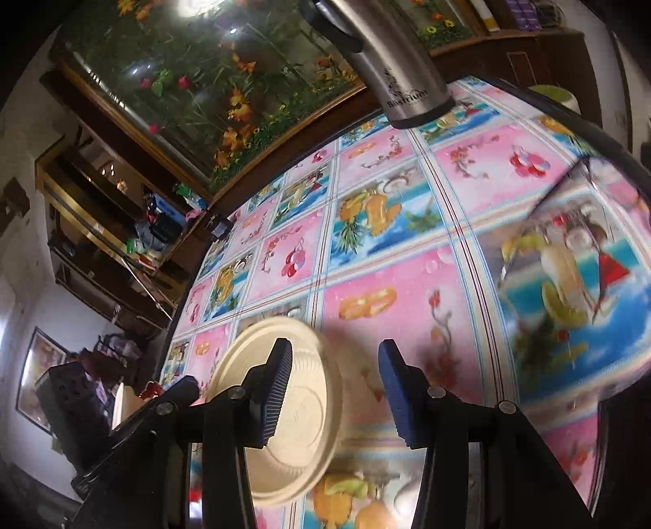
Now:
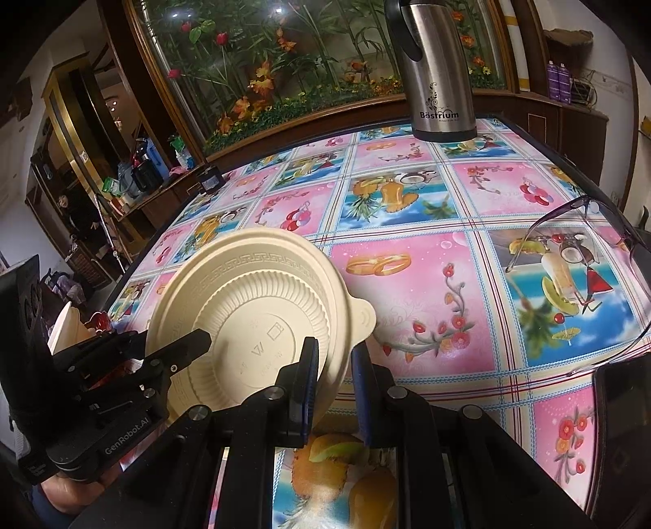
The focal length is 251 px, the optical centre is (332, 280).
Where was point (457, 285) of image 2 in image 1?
[443, 315]
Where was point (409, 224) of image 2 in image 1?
[394, 247]
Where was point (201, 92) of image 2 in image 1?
[188, 137]
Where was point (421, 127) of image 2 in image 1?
[394, 116]
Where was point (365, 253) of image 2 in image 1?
[354, 294]
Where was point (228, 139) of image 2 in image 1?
[229, 172]
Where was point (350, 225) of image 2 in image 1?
[339, 261]
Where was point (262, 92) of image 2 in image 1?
[244, 119]
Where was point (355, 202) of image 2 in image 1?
[342, 230]
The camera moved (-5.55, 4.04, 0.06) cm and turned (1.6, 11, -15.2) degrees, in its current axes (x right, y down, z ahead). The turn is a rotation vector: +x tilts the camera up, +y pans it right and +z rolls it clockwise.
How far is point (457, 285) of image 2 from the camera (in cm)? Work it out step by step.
In image 1: (443, 315)
Lens distortion: too large to triangulate
Estimated depth: about 16.7 cm
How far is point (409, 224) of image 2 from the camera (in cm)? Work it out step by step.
In image 1: (394, 247)
Lens distortion: small
Corrected for the turn = (394, 247) rotated by (-1.6, -11, 15.2) degrees = (350, 266)
Disparity in x = 350 - 409 = -59 px
Pixels from centre = 350 - 332 = 18 px
Depth = (focal length * move right - pixels from centre * move ahead) / disparity = (251 * (-5.55) - 18 * 0.06) / (-59) = (-1393.05 - 1.08) / (-59) = -1394.13 / (-59) = 23.6 cm
